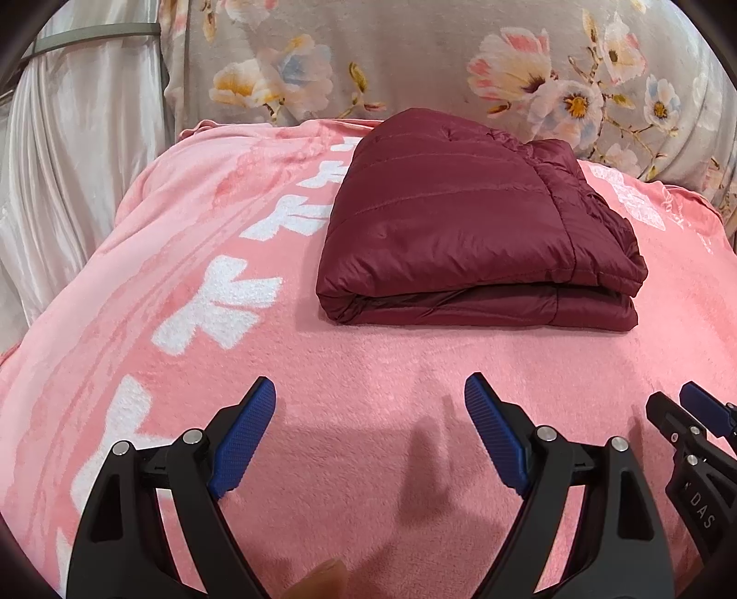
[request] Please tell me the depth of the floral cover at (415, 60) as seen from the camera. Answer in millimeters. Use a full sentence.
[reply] The estimated depth of the floral cover at (415, 60) from the camera is 391 mm.
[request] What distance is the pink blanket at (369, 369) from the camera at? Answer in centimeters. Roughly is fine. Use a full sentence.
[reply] Relative to the camera, the pink blanket at (369, 369) sits at a depth of 16 cm.
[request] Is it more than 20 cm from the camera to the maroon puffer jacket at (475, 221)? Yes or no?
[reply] No
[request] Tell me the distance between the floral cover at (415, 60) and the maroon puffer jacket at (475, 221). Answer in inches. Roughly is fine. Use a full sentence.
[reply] Measured point to point, the floral cover at (415, 60) and the maroon puffer jacket at (475, 221) are 19 in apart.
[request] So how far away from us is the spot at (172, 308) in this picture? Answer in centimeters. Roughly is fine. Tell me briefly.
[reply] The spot at (172, 308) is at a depth of 20 cm.
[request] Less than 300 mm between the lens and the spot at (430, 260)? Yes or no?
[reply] Yes
